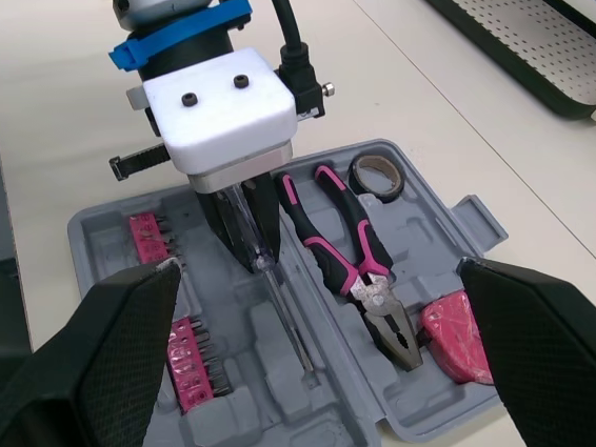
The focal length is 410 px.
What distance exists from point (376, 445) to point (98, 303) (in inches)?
6.96

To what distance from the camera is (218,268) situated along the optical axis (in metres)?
0.256

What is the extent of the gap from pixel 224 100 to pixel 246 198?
3.43 inches

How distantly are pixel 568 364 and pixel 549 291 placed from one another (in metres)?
0.013

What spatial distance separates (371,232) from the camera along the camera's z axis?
276 mm

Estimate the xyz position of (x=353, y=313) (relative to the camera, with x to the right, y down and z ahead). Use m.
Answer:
(0.032, 0.054, 0.242)

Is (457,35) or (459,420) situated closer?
(459,420)

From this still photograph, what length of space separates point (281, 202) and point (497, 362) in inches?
8.18

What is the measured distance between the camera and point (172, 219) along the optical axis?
0.868 feet

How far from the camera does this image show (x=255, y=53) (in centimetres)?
15.9

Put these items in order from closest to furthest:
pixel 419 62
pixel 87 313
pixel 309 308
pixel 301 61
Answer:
pixel 87 313 < pixel 301 61 < pixel 309 308 < pixel 419 62

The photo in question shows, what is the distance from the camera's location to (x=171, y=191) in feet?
0.866

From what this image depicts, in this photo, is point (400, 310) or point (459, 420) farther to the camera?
point (400, 310)

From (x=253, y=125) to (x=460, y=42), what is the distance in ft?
1.556

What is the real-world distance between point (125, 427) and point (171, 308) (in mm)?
33

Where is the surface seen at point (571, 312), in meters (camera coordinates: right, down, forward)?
(0.045, 0.015, 0.067)

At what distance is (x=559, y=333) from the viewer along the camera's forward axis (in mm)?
66

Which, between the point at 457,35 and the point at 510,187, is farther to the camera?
the point at 457,35

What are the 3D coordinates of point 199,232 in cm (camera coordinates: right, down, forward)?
(-6.4, 0.6, 26.6)

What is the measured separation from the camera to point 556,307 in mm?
68

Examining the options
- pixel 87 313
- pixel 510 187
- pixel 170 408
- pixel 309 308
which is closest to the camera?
pixel 87 313

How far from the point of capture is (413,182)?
0.315 meters

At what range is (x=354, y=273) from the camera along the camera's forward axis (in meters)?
0.254
